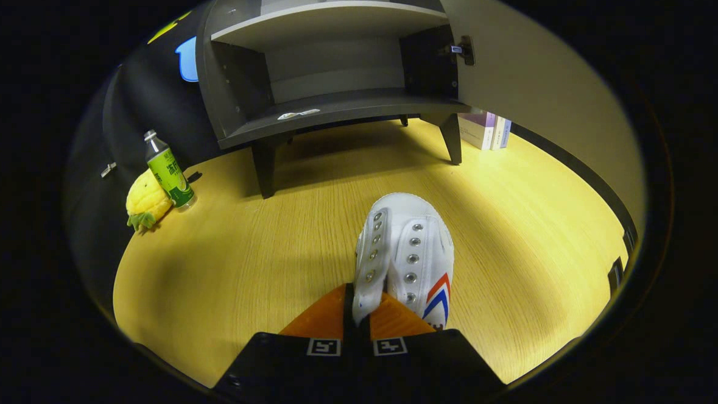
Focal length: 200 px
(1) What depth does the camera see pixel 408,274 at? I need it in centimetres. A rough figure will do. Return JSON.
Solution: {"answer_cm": 12}
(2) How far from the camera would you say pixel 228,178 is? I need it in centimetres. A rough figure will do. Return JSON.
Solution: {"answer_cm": 36}
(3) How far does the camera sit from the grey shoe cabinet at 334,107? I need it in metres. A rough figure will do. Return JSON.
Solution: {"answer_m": 0.23}
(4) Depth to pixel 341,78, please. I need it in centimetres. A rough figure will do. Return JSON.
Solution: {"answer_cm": 39}
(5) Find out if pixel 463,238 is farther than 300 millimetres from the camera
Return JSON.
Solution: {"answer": false}
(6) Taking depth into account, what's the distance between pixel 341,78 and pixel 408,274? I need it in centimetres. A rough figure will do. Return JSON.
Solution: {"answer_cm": 49}
